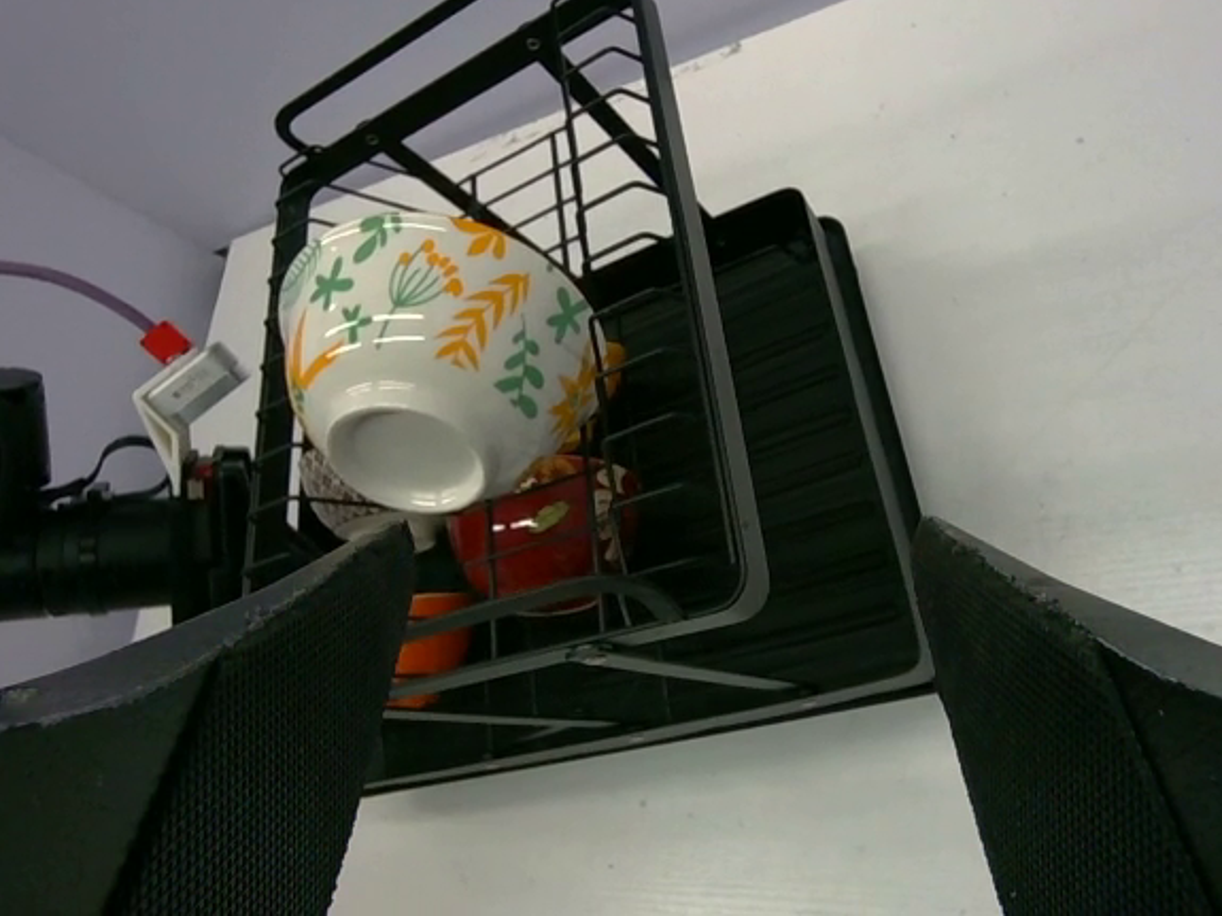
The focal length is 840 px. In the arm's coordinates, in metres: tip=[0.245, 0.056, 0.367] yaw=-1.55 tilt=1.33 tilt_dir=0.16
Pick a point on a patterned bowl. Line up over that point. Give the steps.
Patterned bowl: pixel (438, 343)
Going straight down, the gripper lands at: (1002, 692)
Gap right in the picture ≈ -0.097 m
Gap up in the picture ≈ 0.078 m
Picture right, in the arm's axes = (cos(yaw), sin(yaw)) = (cos(-1.55), sin(-1.55)) = (0.021, -1.000)
Picture up, in the arm's axes = (-sin(yaw), cos(yaw)) = (1.000, 0.021)
Move = gap right × picture right + gap up × picture up = -0.097 × (0.021, -1.000) + 0.078 × (1.000, 0.021) = (0.076, 0.099) m
Goal = tip + move = (0.245, 0.056) + (0.076, 0.099) = (0.321, 0.155) m
Distance to move = √(0.076² + 0.099²) = 0.125 m
Already lined up (within 0.02 m)? 0.125 ≥ 0.02, so no
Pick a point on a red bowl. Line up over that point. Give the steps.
Red bowl: pixel (542, 534)
Going straight down, the gripper lands at: (1002, 692)
Gap right in the picture ≈ -0.199 m
Gap up in the picture ≈ 0.078 m
Picture right, in the arm's axes = (cos(yaw), sin(yaw)) = (cos(-1.55), sin(-1.55)) = (0.021, -1.000)
Picture up, in the arm's axes = (-sin(yaw), cos(yaw)) = (1.000, 0.021)
Move = gap right × picture right + gap up × picture up = -0.199 × (0.021, -1.000) + 0.078 × (1.000, 0.021) = (0.074, 0.201) m
Goal = tip + move = (0.245, 0.056) + (0.074, 0.201) = (0.319, 0.257) m
Distance to move = √(0.074² + 0.201²) = 0.214 m
Already lined up (within 0.02 m)? 0.214 ≥ 0.02, so no
